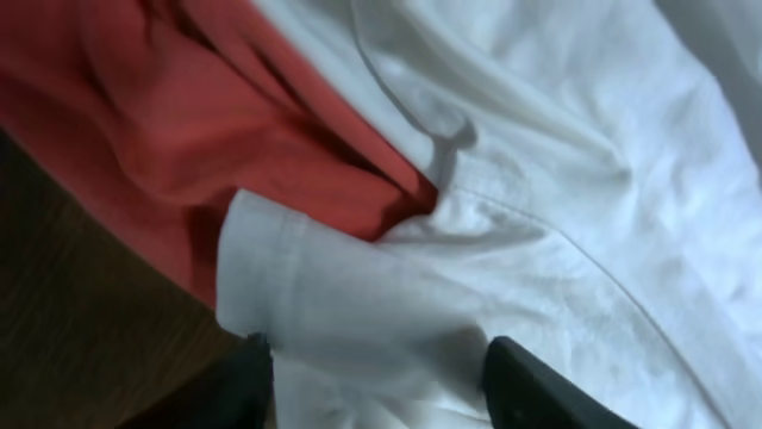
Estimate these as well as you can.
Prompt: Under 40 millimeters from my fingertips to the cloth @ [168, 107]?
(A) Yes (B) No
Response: (B) No

